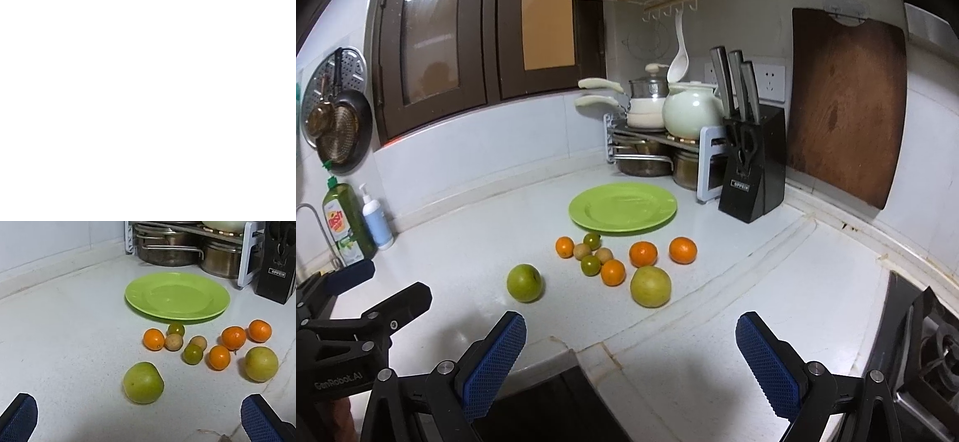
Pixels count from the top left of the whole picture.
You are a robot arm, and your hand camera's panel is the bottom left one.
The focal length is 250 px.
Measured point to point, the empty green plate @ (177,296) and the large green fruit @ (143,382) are 29.6 cm apart.
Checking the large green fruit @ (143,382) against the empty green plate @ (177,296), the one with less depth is the large green fruit.
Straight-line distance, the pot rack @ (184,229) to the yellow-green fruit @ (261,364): 42.6 cm.
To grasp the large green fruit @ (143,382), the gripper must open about 4.7 cm.
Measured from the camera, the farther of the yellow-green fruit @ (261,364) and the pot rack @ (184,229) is the pot rack.
